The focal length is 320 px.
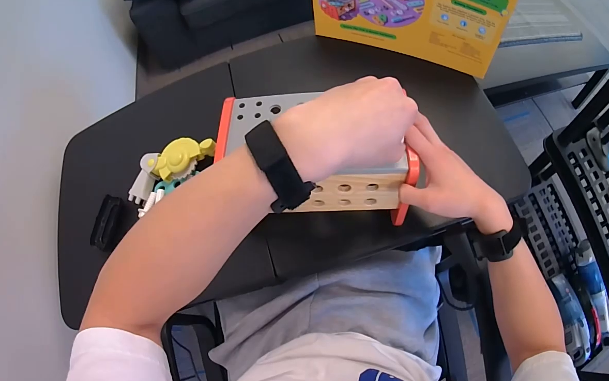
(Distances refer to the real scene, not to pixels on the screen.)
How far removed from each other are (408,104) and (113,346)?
11.92 inches

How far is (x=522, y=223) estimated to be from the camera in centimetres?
31.2

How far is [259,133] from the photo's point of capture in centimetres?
22.8

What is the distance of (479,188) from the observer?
319 mm

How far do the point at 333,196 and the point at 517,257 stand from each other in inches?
9.69

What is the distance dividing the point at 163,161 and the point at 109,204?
0.510ft

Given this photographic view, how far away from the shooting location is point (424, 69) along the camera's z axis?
0.651 m

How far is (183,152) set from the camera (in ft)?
1.766

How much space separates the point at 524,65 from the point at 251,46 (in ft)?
4.449

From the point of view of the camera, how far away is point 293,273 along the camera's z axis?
507mm

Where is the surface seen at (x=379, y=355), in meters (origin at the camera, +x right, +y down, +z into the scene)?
(0.103, 0.224, 0.381)

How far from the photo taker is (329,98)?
0.239 metres

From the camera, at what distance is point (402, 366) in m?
0.382

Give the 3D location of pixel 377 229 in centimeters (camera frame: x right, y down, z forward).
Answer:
(11.8, 6.2, 49.9)

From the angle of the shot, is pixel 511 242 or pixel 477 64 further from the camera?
pixel 477 64

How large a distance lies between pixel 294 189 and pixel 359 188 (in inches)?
7.08

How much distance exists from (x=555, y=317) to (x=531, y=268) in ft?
0.275

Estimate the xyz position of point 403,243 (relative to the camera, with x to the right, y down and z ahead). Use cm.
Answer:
(16.6, 8.7, 50.6)

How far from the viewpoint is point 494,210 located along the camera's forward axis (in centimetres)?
31.0
